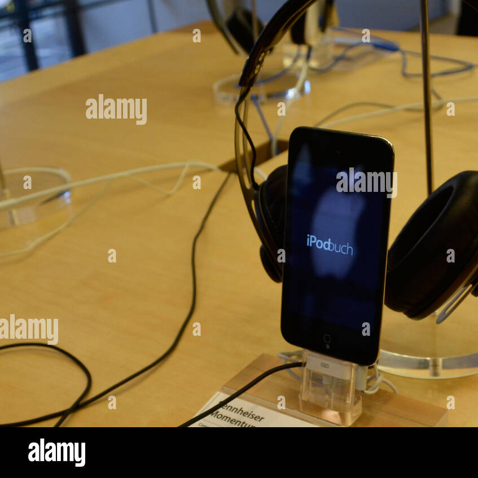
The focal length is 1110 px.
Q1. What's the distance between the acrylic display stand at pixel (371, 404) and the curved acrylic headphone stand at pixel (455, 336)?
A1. 9.7cm

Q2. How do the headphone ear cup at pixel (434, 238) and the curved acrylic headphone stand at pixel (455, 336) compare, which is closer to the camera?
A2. the headphone ear cup

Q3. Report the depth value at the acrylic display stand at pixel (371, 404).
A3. 59.0cm

